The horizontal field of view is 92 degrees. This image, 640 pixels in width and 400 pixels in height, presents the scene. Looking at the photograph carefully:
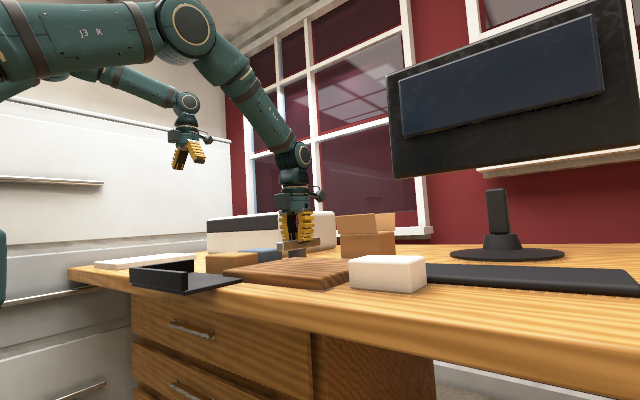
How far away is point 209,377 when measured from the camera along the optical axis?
39.70 inches

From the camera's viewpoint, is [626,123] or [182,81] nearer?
[626,123]

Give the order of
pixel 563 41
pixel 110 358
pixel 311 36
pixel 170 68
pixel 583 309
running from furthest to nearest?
1. pixel 170 68
2. pixel 311 36
3. pixel 110 358
4. pixel 563 41
5. pixel 583 309

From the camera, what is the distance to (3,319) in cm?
116.6

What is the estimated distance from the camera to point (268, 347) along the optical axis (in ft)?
2.758

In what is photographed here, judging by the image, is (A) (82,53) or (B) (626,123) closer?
(A) (82,53)

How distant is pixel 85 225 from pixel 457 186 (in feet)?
6.121

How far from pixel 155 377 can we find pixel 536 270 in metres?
1.374

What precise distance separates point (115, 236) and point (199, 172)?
0.570 meters

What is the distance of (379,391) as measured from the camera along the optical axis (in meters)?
0.954

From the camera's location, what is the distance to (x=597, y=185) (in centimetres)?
137.3

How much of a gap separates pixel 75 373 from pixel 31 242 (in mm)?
584

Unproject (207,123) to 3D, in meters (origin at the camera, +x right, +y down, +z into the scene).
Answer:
(-1.059, -0.720, 2.914)

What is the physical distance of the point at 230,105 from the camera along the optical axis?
9.961ft

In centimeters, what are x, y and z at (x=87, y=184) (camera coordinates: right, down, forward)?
(-103.7, -6.9, 138.1)

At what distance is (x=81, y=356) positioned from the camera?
133.8 cm

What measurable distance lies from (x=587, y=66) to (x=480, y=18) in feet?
3.838

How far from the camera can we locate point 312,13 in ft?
7.455

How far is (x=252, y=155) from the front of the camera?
2.664 m

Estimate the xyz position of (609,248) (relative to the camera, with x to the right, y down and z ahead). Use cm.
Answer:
(84.6, 14.2, 90.5)

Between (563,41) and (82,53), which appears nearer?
(82,53)

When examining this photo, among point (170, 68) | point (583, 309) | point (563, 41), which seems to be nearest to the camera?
point (583, 309)

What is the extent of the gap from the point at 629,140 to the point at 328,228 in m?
0.996
